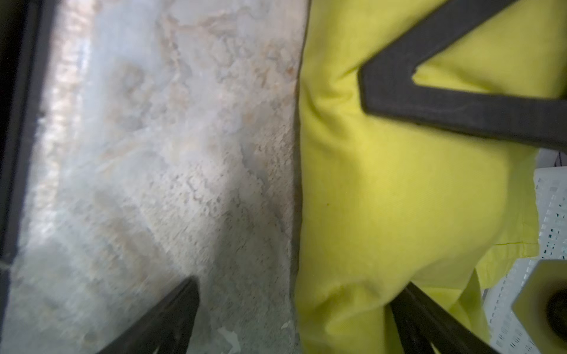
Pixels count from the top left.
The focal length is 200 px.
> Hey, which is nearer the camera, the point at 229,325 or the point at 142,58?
point at 142,58
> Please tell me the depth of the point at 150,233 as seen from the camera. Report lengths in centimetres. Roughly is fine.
9
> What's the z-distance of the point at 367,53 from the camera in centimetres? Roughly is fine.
7
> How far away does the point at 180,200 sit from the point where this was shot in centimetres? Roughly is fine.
9
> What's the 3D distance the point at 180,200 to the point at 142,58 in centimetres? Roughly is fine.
5
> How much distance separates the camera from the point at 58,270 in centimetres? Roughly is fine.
7
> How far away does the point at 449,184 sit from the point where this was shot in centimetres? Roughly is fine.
7
